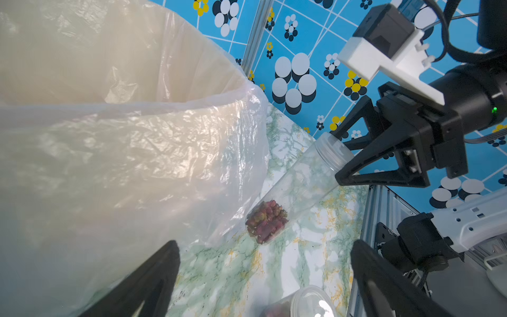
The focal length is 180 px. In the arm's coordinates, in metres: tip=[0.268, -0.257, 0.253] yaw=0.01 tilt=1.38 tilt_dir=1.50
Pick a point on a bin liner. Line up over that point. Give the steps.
Bin liner: pixel (137, 154)
Going straight down, the gripper lands: below the picture
Offset right in the picture: about -0.074 m
Offset up in the picture: about 0.025 m
Picture right, in the arm's axes = (cos(yaw), sin(yaw)) = (cos(0.01), sin(0.01)) = (1.000, 0.010)
Picture up, in the arm's axes = (-sin(yaw), cos(yaw)) = (-0.010, 1.000)
Move = offset right * picture right + offset up * picture up = -0.074 * (1.000, 0.010) + 0.025 * (-0.010, 1.000) = (-0.074, 0.024) m
Goal = tip + move = (0.268, -0.257) + (-0.074, 0.024) = (0.194, -0.233) m
Distance to move = sqrt((-0.074)^2 + 0.024^2) = 0.078 m
Lined up before the move (within 0.02 m)? 0.078 >= 0.02, so no
